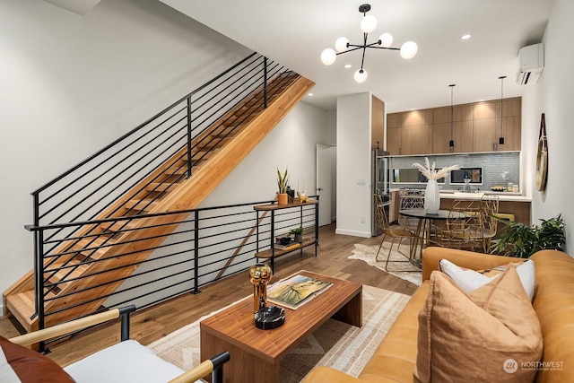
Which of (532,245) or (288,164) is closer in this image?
(532,245)

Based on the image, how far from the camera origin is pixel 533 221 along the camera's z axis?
4.47m

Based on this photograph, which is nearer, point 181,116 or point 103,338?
point 103,338

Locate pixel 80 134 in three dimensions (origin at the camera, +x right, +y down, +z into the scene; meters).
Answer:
(-2.20, -0.61, 3.08)

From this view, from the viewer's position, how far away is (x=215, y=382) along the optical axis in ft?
3.51

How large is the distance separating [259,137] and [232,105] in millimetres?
1316

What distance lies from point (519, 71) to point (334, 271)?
336 cm

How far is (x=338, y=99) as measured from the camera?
19.9 ft

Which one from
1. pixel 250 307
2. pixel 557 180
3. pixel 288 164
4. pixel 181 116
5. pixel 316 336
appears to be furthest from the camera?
pixel 288 164

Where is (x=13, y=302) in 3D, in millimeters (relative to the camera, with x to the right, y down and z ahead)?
(-2352, 955, 2488)

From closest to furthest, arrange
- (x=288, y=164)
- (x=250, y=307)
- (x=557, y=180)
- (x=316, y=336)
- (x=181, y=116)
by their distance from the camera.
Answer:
(x=250, y=307) < (x=316, y=336) < (x=557, y=180) < (x=181, y=116) < (x=288, y=164)

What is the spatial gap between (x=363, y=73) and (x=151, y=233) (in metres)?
2.78

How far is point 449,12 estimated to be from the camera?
2.91 m

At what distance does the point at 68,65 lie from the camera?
2.97 metres

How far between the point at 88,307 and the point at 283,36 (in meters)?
3.41

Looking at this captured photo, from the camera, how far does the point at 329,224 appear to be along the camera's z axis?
733 cm

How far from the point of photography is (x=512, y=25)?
3.18m

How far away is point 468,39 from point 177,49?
372 centimetres

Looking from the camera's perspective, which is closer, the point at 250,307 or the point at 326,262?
the point at 250,307

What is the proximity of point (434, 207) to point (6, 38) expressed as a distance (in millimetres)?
4858

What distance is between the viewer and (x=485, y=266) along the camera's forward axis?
2010 millimetres

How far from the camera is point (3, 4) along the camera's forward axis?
8.46 feet

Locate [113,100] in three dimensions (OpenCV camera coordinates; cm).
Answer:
(-198, -104, 331)
